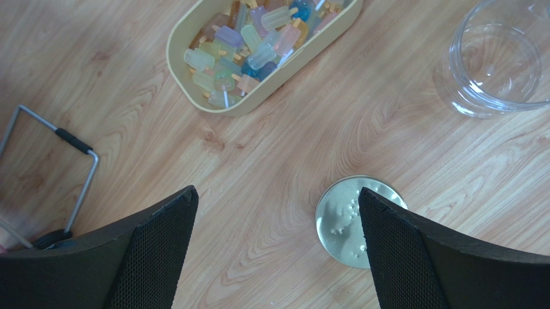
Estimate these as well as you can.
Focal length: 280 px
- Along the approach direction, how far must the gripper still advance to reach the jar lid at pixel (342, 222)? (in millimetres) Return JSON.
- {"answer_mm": 37}
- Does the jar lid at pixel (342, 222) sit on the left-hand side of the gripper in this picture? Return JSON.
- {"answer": false}
